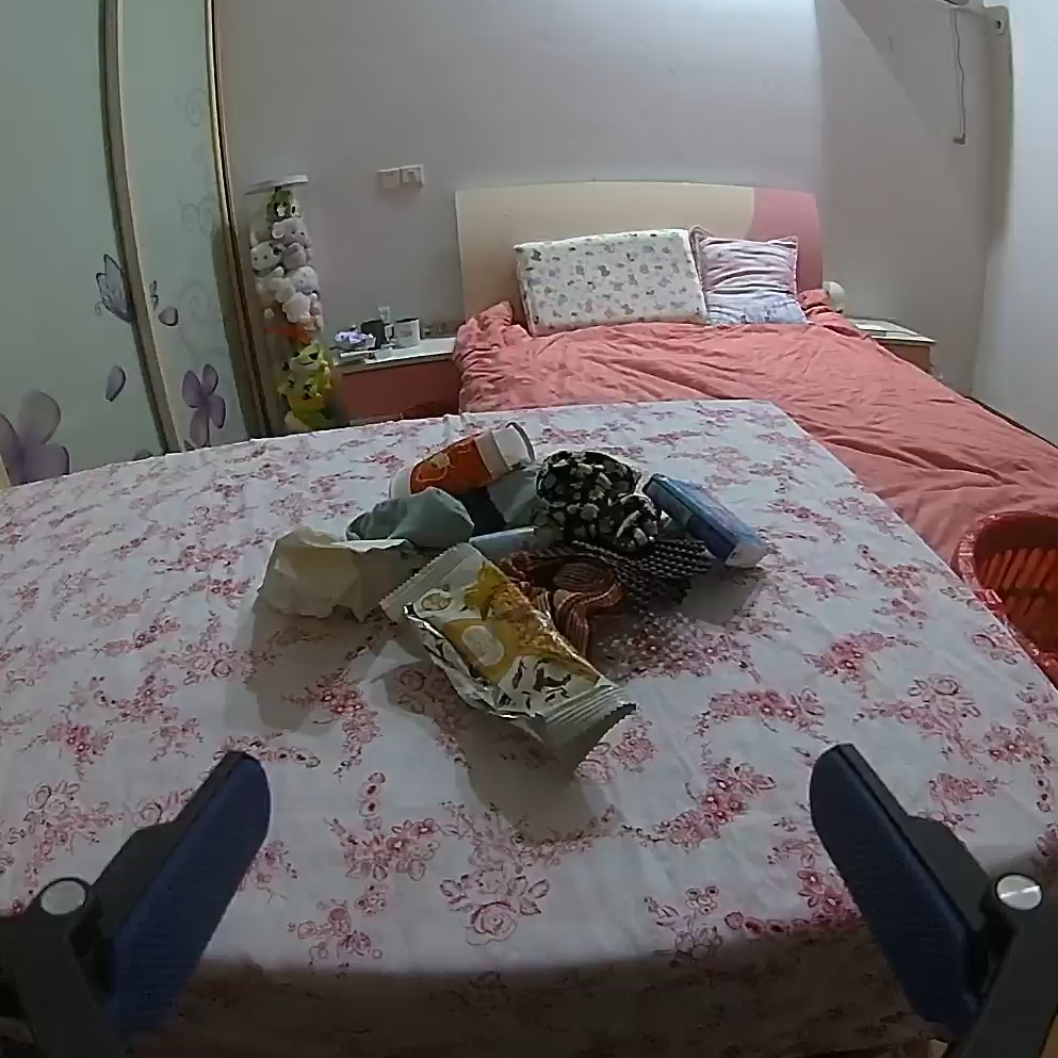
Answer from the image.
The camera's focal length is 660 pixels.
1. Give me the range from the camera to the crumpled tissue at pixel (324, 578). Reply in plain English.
About 35.1 cm from the camera.
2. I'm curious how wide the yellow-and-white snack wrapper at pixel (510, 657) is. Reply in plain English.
5.6 cm, roughly.
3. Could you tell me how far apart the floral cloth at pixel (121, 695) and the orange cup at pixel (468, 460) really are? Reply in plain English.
Close to 26.5 cm.
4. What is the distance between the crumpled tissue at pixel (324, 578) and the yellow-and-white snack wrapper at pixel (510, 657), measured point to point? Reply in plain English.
The distance is about 12.7 cm.
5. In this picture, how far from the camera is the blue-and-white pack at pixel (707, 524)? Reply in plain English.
Its depth is about 37.5 cm.
